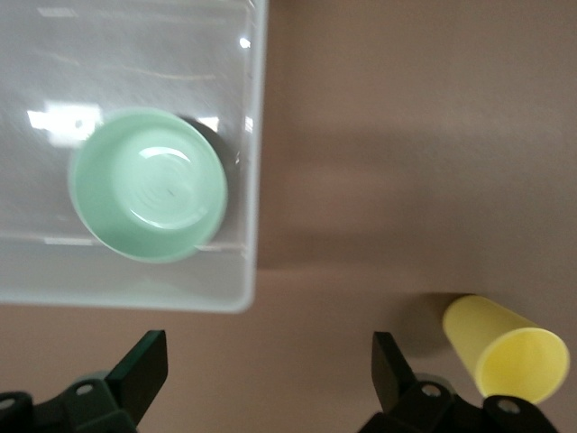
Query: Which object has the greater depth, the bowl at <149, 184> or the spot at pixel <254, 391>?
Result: the spot at pixel <254, 391>
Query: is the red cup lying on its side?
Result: it's on its side, but it's yellow
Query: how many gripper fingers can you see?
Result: Two black gripper fingers are visible.
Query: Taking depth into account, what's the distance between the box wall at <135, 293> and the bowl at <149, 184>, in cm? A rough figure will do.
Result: around 11 centimetres
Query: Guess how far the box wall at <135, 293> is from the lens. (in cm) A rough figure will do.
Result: around 25 centimetres
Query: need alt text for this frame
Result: A mint green bowl sits in a clear plastic bin while a yellow cup lies on a brown surface near a black gripper.
